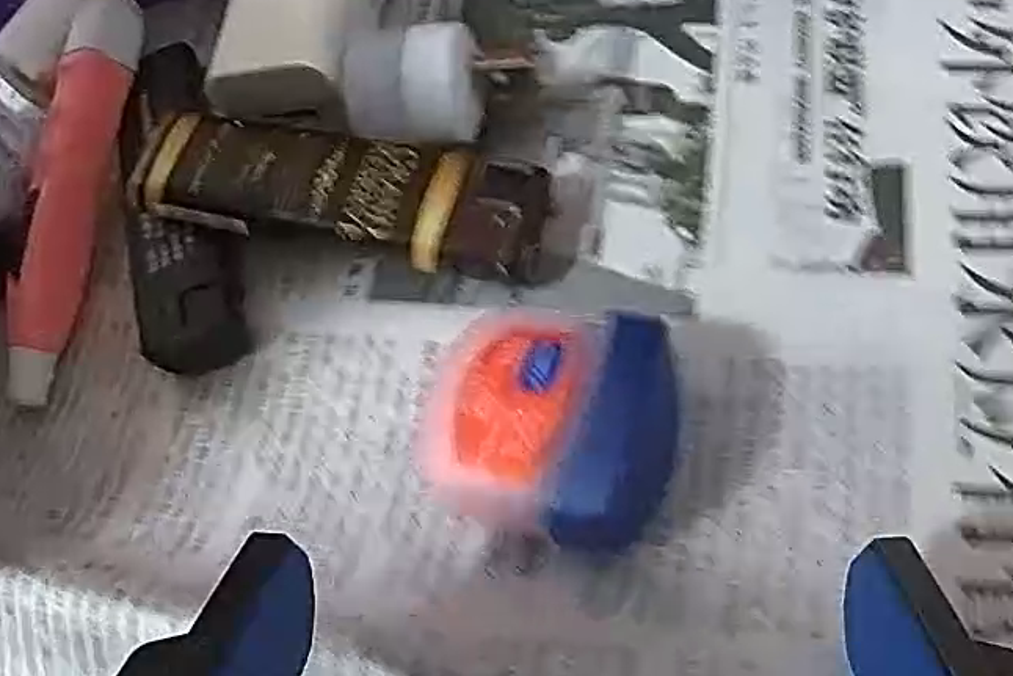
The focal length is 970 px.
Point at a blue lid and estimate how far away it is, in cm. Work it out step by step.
Position in the image: (617, 465)
Opposite edges: (583, 551), (666, 327)
Size in pixels = √((666 − 583)² + (551 − 327)²) = 239 px
True size ≈ 3.5 cm
Distance from the camera = focal length × true size ÷ size in pixels = 970 × 3.5 ÷ 239 = 14.2 cm
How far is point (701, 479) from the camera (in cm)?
14.7
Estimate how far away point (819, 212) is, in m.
0.164
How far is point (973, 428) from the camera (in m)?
0.143
